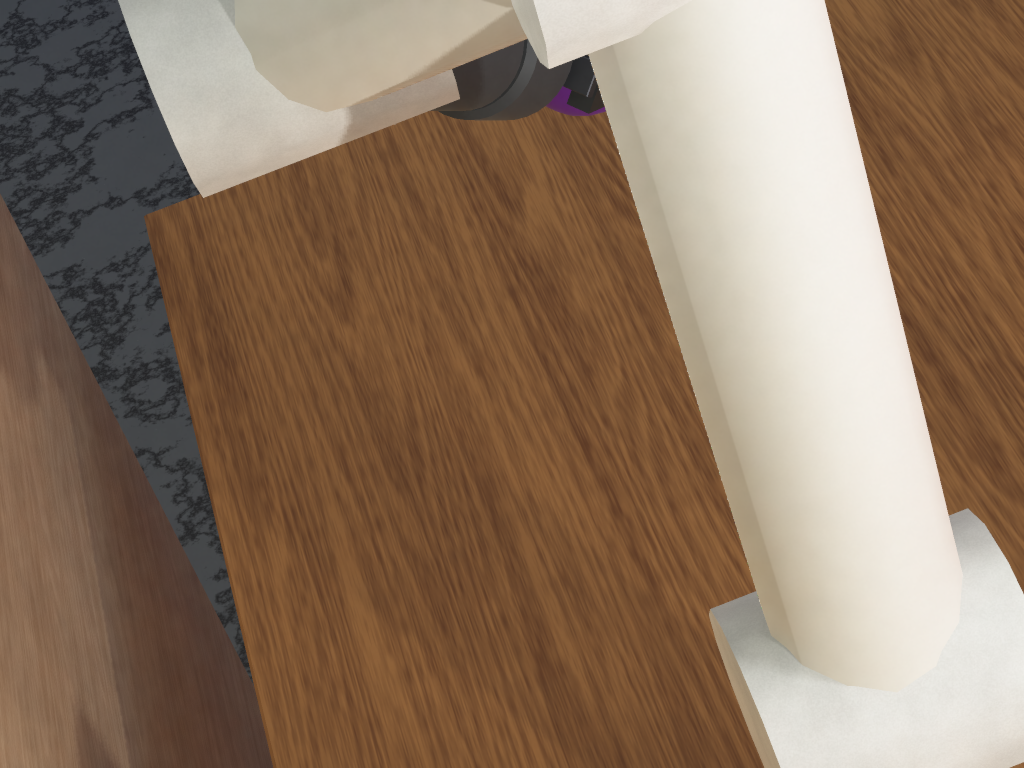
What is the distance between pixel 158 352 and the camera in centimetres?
267.6

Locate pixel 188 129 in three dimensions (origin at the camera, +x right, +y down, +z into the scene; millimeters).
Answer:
(-123, -97, 937)

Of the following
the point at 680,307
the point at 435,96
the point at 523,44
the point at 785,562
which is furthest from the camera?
the point at 523,44

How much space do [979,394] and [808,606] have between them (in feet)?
1.50

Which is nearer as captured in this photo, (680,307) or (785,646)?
(680,307)

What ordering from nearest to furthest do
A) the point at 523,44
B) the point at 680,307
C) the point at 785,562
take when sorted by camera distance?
the point at 680,307 < the point at 785,562 < the point at 523,44

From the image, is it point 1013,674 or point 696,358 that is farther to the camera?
point 1013,674

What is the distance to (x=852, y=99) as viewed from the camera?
5.116 feet

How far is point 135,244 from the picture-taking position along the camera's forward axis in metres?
2.84

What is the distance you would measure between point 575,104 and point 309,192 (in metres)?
0.53

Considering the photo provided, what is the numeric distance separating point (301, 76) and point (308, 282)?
25.97 inches

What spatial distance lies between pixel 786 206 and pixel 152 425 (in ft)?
6.08

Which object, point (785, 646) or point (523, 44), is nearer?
point (785, 646)

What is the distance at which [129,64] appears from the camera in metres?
3.15

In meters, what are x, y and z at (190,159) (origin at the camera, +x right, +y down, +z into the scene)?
(-0.124, -0.086, 0.947)

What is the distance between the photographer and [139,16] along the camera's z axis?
931mm

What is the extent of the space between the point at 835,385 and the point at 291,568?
0.60 metres

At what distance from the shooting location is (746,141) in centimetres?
77.3

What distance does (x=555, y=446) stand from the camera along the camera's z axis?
1393 mm

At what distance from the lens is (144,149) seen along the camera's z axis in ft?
9.81

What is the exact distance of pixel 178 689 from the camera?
160.5 cm

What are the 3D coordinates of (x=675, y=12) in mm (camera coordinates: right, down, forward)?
(50, -113, 746)

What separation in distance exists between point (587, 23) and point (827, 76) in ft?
0.31
